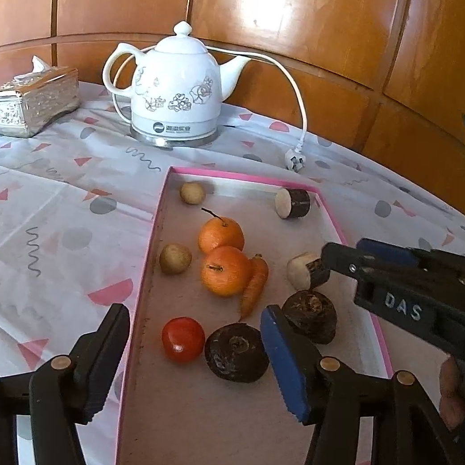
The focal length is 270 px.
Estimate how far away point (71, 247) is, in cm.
24.0
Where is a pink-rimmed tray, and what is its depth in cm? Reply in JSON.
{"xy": [147, 263], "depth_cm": 20.4}
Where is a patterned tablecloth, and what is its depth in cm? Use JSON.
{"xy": [17, 237], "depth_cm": 23.9}
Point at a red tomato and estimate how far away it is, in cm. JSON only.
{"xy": [183, 338], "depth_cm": 16.5}
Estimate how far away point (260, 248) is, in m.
0.262
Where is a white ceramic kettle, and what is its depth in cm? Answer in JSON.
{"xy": [176, 87], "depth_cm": 34.4}
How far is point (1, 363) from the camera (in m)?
0.147
